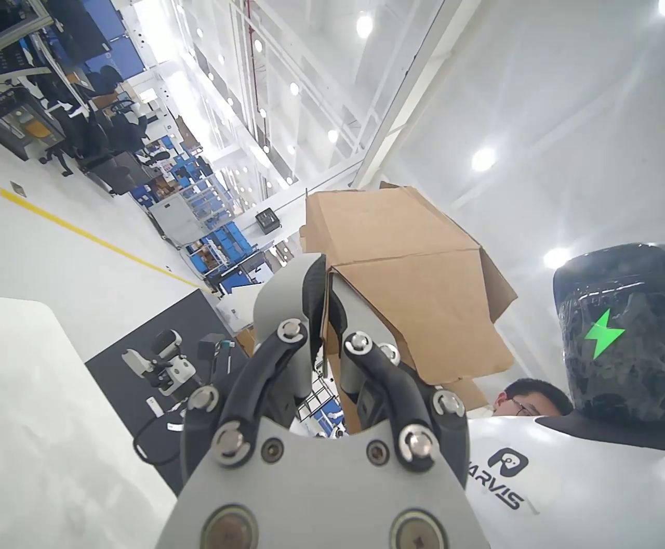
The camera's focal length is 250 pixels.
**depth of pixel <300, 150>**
roughly 7308 millimetres

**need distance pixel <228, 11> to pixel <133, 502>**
roughly 8687 millimetres

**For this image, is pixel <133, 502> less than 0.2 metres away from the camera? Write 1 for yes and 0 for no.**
0

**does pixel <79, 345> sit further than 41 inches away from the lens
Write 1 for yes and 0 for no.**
1

